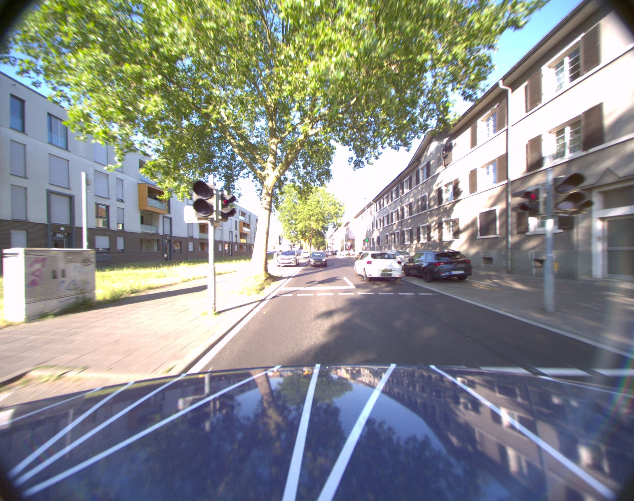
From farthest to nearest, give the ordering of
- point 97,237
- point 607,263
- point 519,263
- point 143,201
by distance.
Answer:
1. point 143,201
2. point 97,237
3. point 519,263
4. point 607,263

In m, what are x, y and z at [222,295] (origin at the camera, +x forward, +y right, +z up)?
(7.88, -3.40, -1.49)

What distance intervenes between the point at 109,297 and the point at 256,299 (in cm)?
428

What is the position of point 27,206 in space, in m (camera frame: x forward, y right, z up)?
(15.16, -19.81, 3.18)

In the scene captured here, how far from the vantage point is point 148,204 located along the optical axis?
24785 millimetres

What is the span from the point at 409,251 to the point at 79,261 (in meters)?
24.4

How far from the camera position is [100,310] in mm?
5827

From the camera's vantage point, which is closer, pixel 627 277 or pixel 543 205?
pixel 543 205

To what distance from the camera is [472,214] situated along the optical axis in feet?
46.4

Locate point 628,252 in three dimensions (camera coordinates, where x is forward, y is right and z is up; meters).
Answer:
(7.36, 10.23, 0.02)

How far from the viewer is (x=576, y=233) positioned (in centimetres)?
849

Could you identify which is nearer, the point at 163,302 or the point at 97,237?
the point at 163,302

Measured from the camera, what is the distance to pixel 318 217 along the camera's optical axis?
51329 mm

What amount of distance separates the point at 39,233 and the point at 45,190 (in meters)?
3.14

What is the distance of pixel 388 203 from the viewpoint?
31.0 m

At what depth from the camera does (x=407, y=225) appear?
2462cm

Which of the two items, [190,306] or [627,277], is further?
[627,277]

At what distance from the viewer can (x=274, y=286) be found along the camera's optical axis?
33.0 ft

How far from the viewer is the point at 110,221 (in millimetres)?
21137

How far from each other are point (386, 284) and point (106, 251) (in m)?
25.4

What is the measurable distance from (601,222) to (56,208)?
31.5m

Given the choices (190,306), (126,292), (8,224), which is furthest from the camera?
(8,224)

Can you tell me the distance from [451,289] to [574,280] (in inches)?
175
